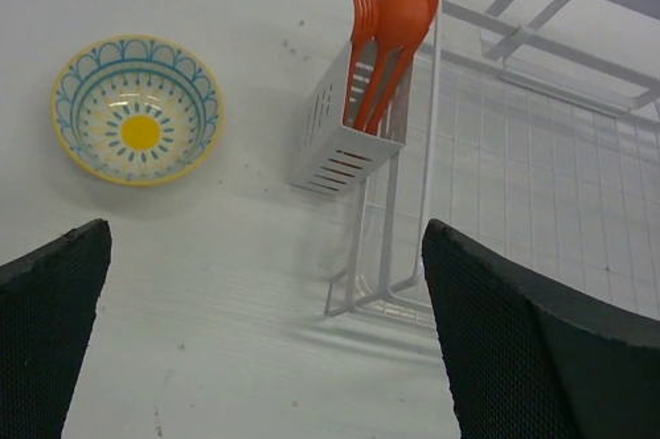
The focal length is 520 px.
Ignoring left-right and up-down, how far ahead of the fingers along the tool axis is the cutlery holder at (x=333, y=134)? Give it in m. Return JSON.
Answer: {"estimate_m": 0.169}
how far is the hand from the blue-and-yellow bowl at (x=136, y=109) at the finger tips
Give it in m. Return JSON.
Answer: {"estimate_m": 0.299}
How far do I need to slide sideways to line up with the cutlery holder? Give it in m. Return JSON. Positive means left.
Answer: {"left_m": -0.039}
